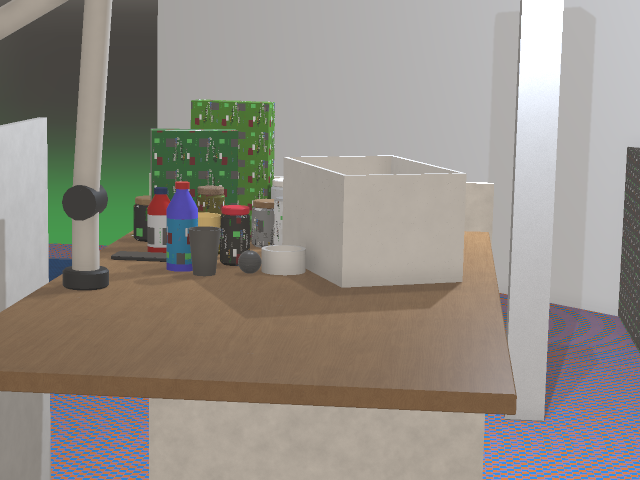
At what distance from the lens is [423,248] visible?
2.690 m

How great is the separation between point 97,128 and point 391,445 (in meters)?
1.430

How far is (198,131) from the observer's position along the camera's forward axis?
9.945 feet

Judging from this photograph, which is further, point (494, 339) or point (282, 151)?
point (282, 151)

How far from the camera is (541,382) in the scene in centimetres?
435.8

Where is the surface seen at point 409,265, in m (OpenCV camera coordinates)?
(0.178, 0.051, 2.685)

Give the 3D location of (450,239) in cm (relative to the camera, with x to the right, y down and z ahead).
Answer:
(26.1, -0.1, 270.6)

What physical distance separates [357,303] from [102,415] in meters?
2.059

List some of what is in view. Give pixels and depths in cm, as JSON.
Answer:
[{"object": "ball", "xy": [249, 261], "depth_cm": 274.7}]

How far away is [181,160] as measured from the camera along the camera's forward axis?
303.4cm

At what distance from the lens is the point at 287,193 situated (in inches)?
115.98

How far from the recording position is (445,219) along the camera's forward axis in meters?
2.696

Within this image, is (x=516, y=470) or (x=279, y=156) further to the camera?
(x=279, y=156)

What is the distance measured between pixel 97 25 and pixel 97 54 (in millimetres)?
53

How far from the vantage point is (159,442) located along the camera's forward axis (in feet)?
11.977

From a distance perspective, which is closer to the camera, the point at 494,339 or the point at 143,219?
the point at 494,339

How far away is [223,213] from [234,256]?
94mm

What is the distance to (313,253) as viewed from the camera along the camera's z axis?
9.173 feet
